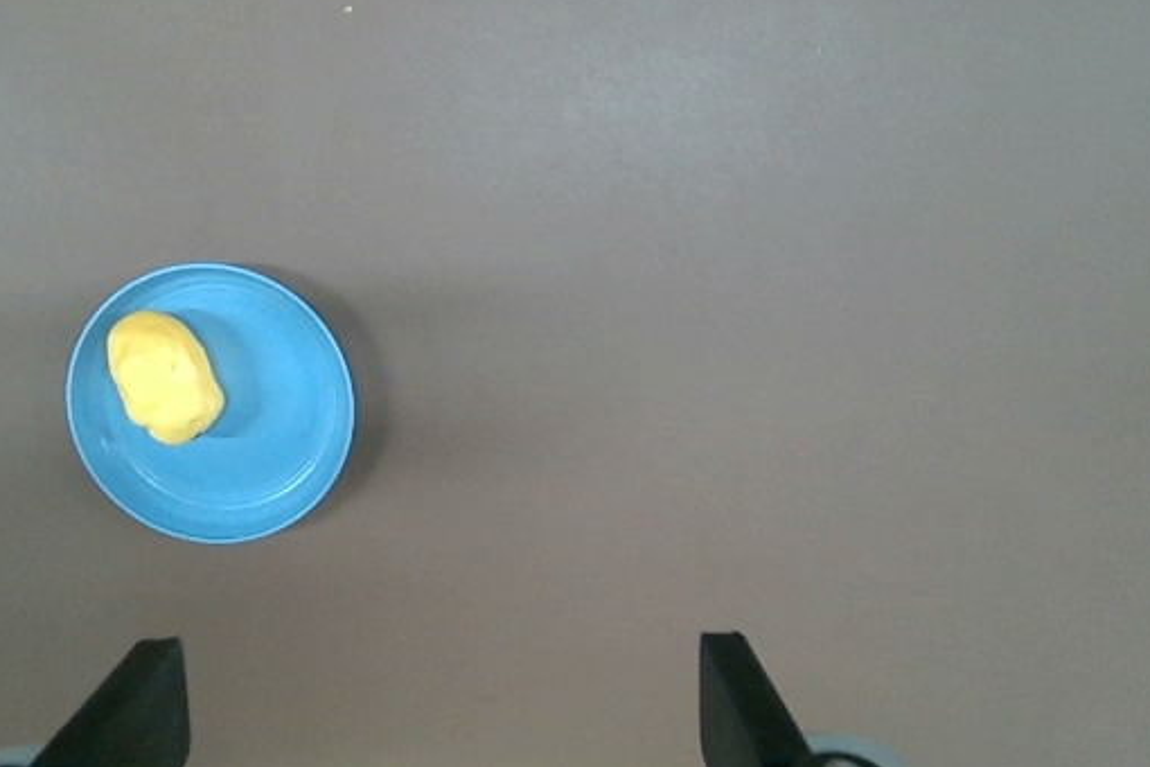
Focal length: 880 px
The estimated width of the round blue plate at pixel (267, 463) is 20 cm.
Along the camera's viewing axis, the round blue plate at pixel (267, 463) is 62 cm out.
